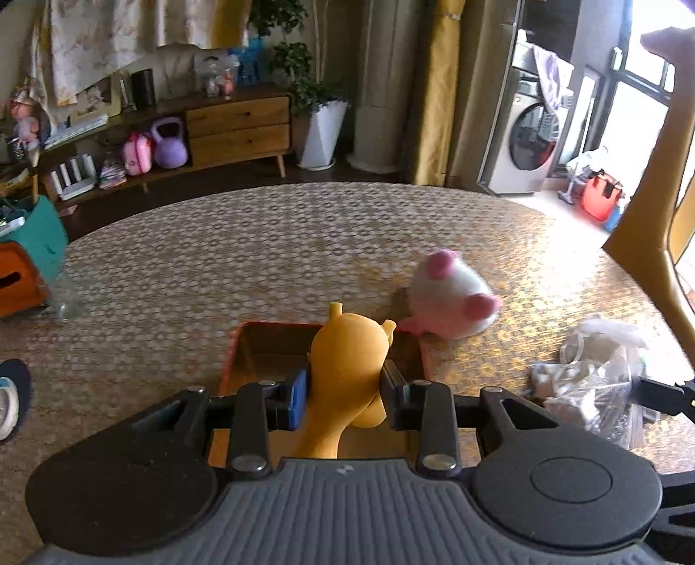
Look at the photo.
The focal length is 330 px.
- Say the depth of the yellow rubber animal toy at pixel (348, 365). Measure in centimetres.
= 13.9
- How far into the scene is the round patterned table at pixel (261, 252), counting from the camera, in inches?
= 18.9
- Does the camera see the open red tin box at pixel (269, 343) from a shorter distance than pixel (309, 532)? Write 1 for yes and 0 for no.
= 0
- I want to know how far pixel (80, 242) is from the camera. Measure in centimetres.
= 47.5
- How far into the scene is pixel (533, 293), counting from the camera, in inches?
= 18.2
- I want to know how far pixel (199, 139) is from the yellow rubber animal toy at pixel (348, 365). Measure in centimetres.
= 156.0
